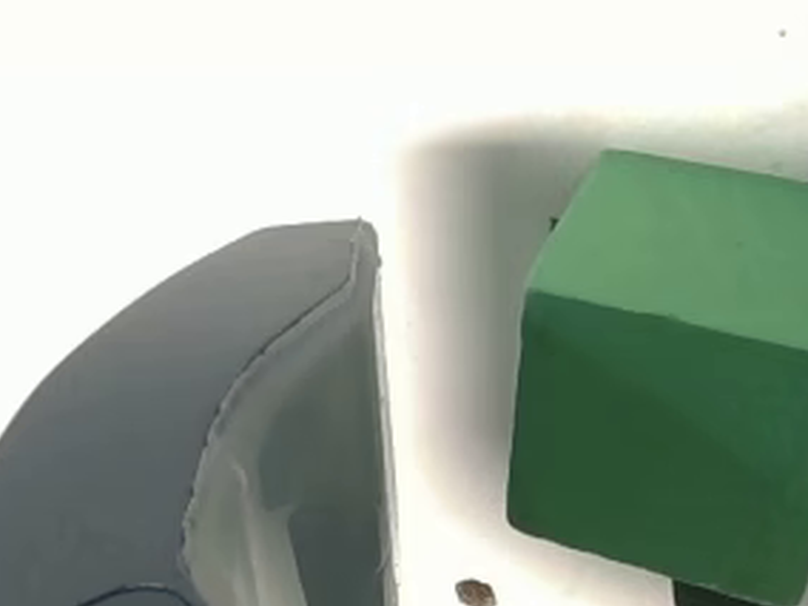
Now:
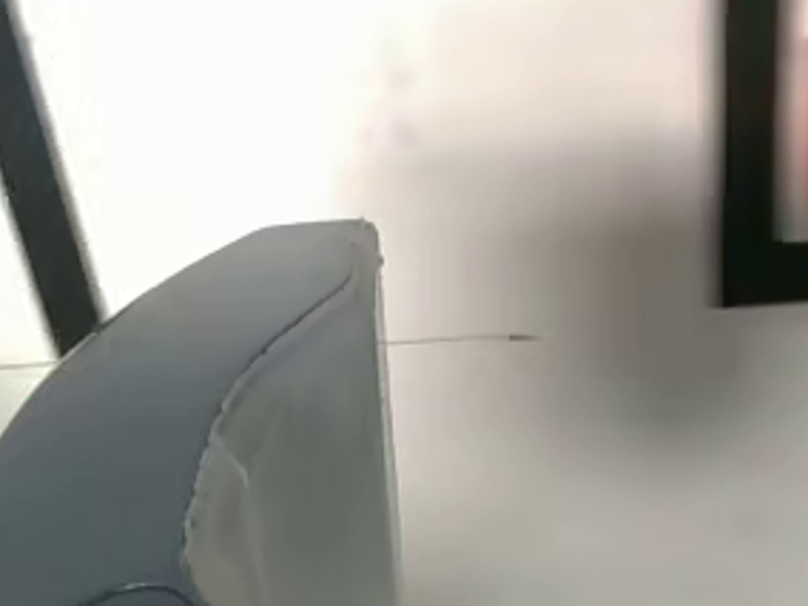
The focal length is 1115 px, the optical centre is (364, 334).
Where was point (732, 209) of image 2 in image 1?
out of view
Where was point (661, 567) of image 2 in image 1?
out of view
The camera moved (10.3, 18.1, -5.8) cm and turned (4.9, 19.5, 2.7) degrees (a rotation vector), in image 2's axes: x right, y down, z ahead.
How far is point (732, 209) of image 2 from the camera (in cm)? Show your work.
In image 1: out of view, so can't triangulate
Depth ≈ 28.6 cm
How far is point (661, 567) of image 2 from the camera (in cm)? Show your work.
In image 1: out of view, so can't triangulate
Depth ≈ 34.4 cm
